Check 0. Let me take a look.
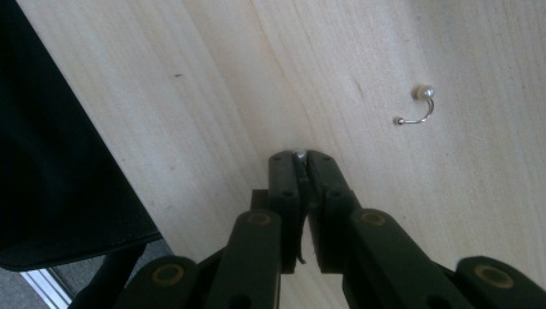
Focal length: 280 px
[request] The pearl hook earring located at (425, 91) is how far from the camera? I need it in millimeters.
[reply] 101
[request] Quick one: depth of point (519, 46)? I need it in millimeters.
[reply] 98
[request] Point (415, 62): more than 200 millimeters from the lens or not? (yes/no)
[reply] no
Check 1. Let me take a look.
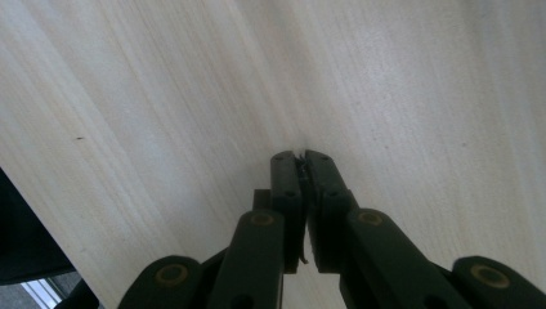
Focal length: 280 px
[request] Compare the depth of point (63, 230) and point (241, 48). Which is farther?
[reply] point (63, 230)
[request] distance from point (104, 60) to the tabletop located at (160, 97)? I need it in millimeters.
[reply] 24
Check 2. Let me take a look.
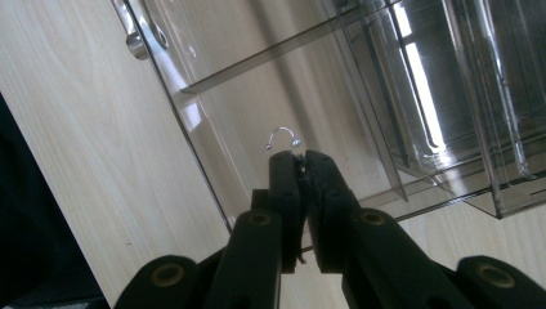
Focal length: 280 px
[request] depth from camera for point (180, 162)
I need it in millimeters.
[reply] 199
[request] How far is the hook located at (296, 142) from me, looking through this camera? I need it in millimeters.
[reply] 194
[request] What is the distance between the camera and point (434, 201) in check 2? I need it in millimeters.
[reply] 200
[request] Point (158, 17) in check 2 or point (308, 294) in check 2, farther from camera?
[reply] point (308, 294) in check 2
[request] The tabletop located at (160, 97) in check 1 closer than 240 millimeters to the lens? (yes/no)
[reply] yes
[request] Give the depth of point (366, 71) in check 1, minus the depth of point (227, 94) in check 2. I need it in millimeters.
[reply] -83
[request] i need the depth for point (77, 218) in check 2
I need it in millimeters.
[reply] 209
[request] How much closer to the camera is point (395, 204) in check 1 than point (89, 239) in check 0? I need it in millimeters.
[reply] 147
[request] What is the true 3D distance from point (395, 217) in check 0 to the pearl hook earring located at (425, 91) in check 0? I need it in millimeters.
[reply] 52
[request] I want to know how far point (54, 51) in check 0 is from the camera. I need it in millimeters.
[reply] 98
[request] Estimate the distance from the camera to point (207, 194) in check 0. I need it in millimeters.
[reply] 114
